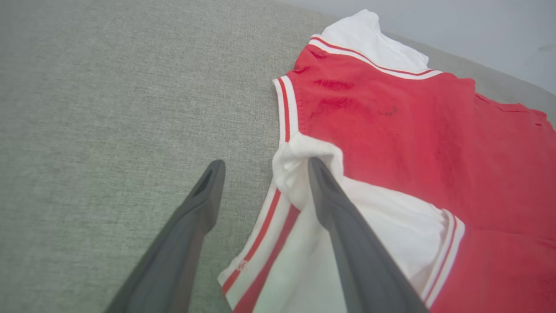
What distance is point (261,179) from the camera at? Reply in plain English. Seen from the camera, point (261,179) lies at a depth of 14.3 cm.
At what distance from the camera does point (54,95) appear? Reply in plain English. The estimated depth of point (54,95) from the camera is 13.9 cm.
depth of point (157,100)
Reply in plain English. In this image, the depth of point (157,100) is roughly 15.5 cm.
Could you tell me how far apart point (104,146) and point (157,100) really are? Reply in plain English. From point (104,146) to point (157,100) it is 4.6 cm.
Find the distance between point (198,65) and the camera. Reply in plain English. From where the picture was taken, point (198,65) is about 18.1 cm away.
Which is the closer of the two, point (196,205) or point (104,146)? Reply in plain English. Of point (196,205) and point (104,146), nearest the camera position is point (196,205).
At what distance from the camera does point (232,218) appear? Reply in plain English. The depth of point (232,218) is 12.8 cm.
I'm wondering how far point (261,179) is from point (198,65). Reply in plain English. The vector from point (198,65) to point (261,179) has a length of 11.3 cm.
